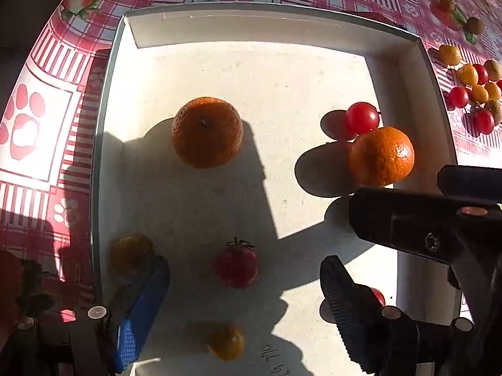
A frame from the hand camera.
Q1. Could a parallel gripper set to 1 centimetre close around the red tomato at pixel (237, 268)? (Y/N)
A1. N.

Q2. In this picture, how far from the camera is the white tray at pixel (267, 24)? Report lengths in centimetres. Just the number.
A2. 15.1

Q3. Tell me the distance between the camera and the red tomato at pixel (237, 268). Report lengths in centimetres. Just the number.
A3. 13.4

